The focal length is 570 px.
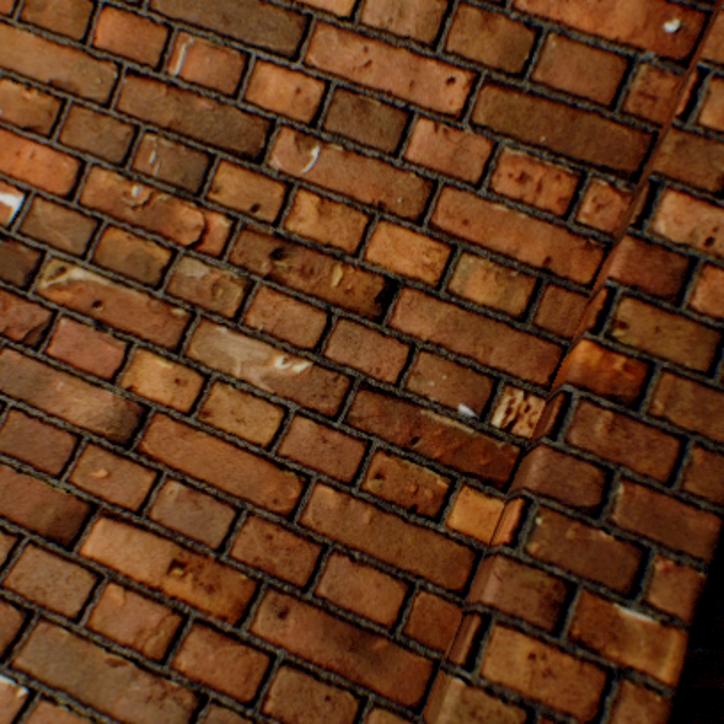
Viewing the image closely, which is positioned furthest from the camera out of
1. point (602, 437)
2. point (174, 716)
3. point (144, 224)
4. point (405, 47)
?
point (144, 224)

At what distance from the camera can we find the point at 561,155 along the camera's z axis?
38.2 inches

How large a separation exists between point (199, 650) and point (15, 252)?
0.80 meters

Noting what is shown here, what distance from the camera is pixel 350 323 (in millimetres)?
1014

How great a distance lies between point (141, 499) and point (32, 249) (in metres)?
0.52

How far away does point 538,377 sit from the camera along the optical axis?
945mm

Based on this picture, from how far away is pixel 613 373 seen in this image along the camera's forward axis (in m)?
0.80

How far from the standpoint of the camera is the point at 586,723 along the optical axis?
2.14 feet

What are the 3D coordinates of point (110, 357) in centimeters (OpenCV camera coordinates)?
(-45, 0, 106)

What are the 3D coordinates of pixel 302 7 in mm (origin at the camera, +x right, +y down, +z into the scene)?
(-97, -608, 1074)

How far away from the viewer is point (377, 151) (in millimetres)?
1039

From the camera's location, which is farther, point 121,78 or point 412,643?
point 121,78

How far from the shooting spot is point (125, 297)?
1084 millimetres

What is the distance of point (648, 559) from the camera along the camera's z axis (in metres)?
0.72

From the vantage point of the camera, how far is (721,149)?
0.82 meters

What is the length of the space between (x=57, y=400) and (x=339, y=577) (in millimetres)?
591

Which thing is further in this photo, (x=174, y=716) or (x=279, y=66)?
(x=279, y=66)

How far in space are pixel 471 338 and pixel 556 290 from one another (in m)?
0.16

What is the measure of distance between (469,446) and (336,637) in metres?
0.38

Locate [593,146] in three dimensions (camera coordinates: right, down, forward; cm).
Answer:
(39, -35, 96)

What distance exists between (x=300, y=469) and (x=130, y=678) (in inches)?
16.2

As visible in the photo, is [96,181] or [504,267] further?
[96,181]

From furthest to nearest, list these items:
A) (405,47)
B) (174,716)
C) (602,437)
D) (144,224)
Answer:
(144,224), (405,47), (174,716), (602,437)
